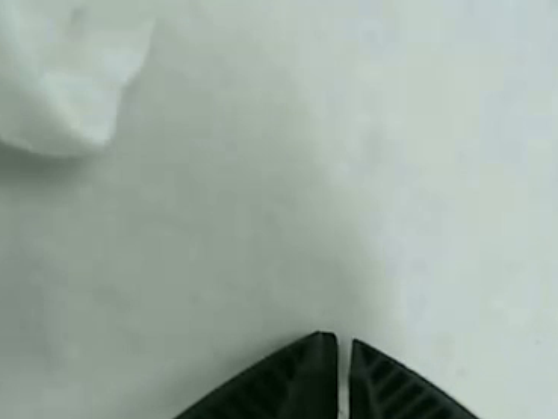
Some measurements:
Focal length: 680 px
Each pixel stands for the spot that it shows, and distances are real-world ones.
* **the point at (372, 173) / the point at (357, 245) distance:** 1.3 cm
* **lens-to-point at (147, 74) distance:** 12.0 cm
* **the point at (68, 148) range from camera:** 12.2 cm
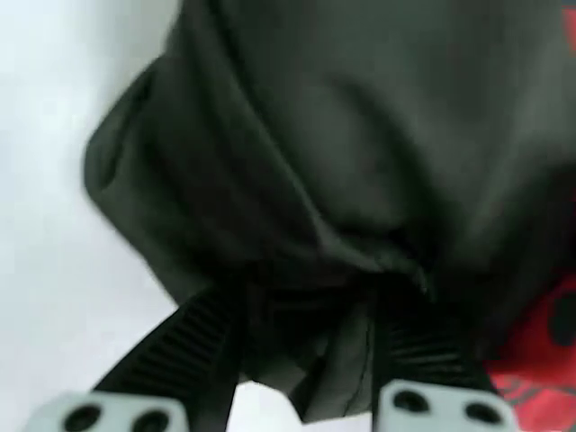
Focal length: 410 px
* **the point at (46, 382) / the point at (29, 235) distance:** 7.2 cm
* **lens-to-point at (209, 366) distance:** 8.8 cm
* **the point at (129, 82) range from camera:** 17.2 cm
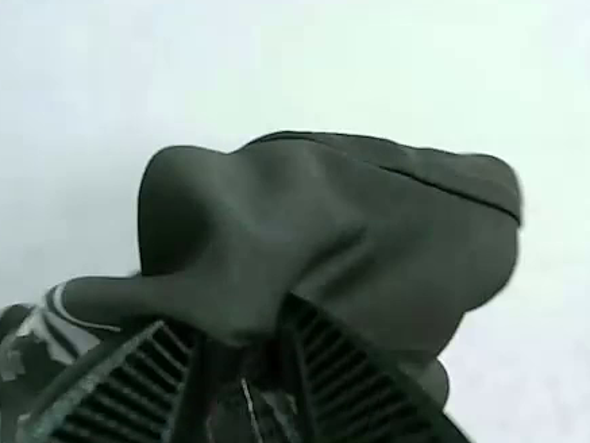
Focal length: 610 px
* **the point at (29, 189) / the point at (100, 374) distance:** 28.7 cm
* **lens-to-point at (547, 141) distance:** 30.7 cm
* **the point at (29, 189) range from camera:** 35.2 cm
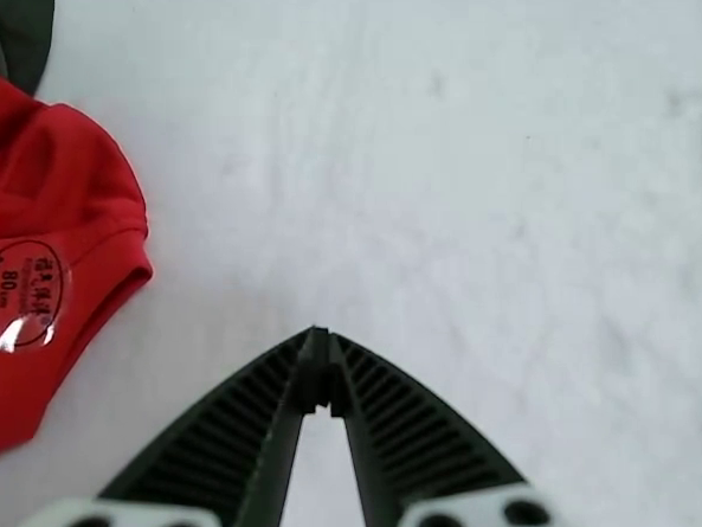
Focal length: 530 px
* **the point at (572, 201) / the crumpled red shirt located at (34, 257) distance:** 16.9 cm
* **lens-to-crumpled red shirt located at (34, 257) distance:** 16.4 cm
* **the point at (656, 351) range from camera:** 15.9 cm
